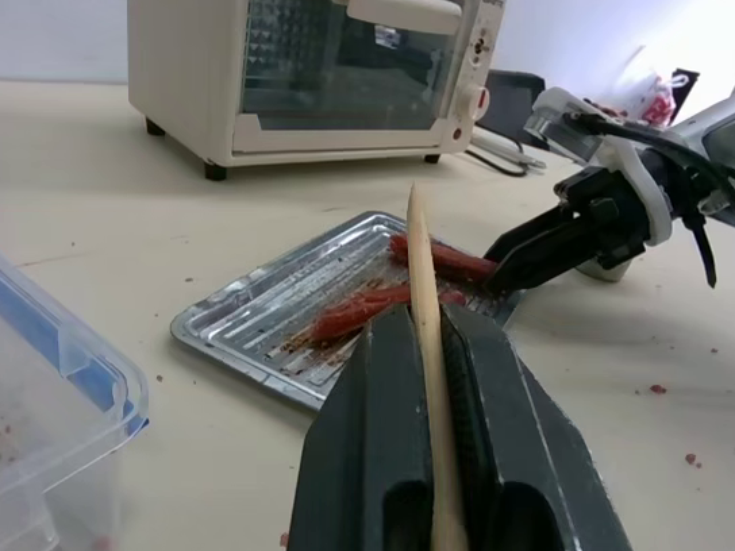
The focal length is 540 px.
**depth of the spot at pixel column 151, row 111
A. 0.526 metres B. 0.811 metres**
A.

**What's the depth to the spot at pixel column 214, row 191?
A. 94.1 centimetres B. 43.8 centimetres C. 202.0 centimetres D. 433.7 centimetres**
B.

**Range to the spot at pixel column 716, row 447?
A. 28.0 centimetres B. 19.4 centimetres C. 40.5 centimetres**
A.

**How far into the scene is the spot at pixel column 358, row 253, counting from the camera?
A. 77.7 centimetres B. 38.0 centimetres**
B.

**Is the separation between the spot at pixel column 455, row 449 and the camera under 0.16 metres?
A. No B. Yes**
B.

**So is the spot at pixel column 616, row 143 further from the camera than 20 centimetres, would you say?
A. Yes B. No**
A.

